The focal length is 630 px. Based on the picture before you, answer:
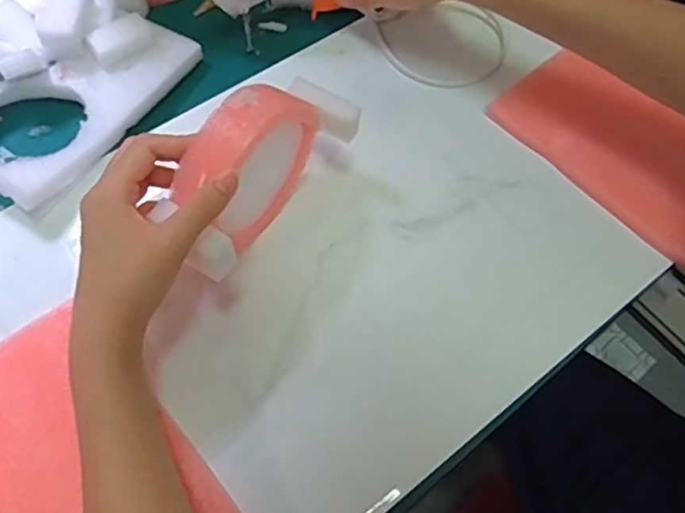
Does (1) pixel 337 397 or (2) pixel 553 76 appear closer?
(1) pixel 337 397

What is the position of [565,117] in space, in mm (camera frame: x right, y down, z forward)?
(160, -100, 444)

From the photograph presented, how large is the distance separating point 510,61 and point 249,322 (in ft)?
0.914

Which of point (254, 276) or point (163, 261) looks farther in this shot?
point (254, 276)

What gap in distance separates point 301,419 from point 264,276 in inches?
3.59

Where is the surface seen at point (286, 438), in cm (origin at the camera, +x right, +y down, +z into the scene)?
(-3.1, 10.3, 37.2)

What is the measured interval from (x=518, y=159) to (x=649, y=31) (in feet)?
0.402

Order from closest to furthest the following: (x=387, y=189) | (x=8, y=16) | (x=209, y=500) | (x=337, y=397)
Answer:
(x=209, y=500), (x=337, y=397), (x=387, y=189), (x=8, y=16)

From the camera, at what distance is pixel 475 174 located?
43.9 centimetres

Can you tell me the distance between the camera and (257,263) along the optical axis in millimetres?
413

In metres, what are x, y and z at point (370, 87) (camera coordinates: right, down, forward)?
(0.022, -0.128, 0.472)

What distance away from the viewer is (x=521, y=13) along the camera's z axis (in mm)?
387

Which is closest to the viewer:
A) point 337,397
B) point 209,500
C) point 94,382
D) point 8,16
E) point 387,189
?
point 94,382

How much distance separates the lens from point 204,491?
13.58 inches

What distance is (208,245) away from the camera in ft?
1.094

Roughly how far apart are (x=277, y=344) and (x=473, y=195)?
16.5cm

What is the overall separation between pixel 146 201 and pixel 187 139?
0.192 ft

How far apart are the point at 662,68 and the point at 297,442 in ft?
0.981

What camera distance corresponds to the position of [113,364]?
309 mm

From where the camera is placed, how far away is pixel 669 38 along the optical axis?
0.341m

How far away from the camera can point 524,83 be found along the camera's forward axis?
1.510 ft

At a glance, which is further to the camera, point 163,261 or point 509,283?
point 509,283

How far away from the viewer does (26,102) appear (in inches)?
18.85
